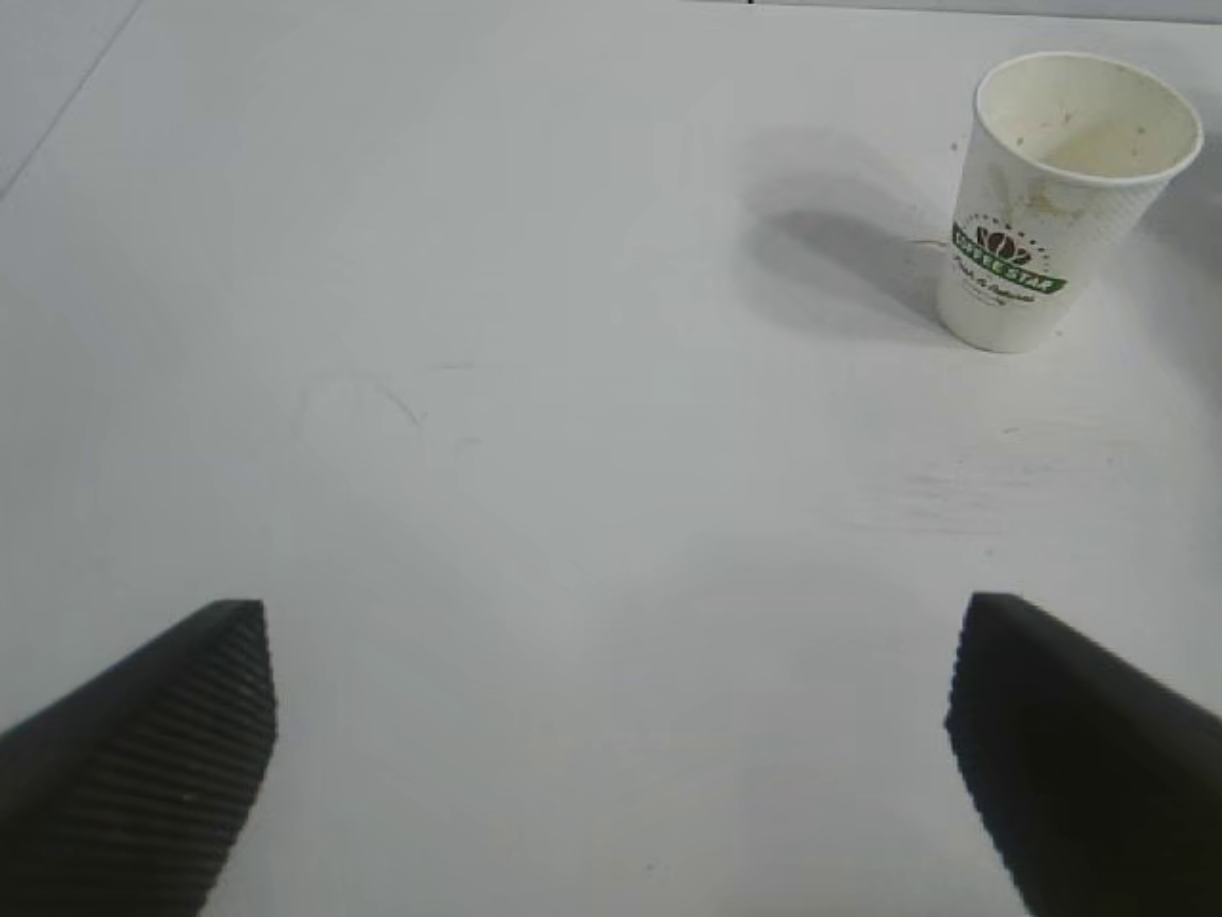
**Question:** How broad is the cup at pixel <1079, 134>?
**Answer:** 7.7 cm.

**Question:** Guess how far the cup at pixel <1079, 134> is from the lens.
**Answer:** 44.9 cm.

